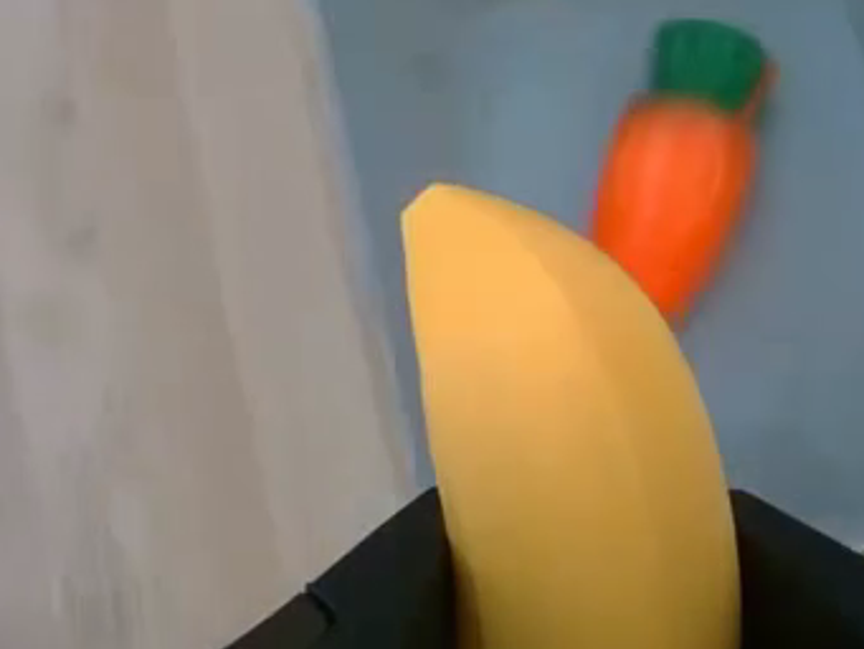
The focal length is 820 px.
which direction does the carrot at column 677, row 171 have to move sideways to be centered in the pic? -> Left
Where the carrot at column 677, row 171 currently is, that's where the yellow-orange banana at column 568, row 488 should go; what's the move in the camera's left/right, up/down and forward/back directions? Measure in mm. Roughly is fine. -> Right by 34 millimetres / up by 63 millimetres / forward by 124 millimetres
